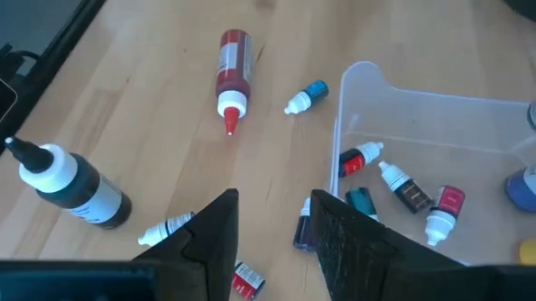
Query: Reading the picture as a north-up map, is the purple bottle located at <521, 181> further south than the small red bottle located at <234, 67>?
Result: yes
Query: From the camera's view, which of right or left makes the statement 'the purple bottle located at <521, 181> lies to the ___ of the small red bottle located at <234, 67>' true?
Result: right
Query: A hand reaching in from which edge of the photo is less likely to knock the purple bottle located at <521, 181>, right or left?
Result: left
